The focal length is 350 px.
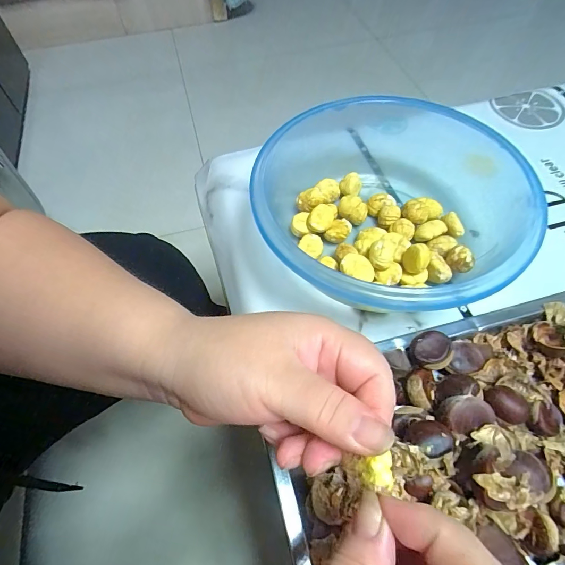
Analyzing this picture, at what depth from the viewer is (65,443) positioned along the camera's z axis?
2.119ft

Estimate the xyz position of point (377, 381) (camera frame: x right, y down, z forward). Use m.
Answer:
(0.046, 0.048, 0.172)

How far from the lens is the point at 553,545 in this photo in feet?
0.66

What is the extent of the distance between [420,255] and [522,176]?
0.10 m

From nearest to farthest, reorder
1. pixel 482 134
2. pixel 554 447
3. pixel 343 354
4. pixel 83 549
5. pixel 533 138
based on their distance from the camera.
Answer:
pixel 343 354 < pixel 554 447 < pixel 482 134 < pixel 533 138 < pixel 83 549

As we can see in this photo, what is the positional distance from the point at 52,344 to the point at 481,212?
1.151 feet

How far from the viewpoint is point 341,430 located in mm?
150

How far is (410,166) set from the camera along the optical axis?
0.38m

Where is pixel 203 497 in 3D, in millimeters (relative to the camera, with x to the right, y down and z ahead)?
(-145, 397, 645)

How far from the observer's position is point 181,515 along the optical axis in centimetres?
62.9

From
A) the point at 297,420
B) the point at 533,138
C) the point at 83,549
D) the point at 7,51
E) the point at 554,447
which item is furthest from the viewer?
the point at 7,51

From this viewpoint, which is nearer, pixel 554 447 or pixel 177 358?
pixel 177 358

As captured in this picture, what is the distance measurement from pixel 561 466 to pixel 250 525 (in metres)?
0.55

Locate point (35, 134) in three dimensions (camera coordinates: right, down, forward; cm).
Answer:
(-100.1, -59.7, 143.7)

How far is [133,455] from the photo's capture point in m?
0.66

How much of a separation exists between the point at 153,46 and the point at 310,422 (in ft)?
6.25

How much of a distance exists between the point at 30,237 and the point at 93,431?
56.4cm

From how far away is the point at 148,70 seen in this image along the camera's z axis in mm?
1544

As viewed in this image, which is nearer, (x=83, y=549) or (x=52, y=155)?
(x=83, y=549)

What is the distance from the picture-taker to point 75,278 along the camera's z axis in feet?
0.71

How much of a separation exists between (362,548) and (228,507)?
0.60 metres

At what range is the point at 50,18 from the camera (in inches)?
55.90

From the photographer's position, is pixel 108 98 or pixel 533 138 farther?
pixel 108 98
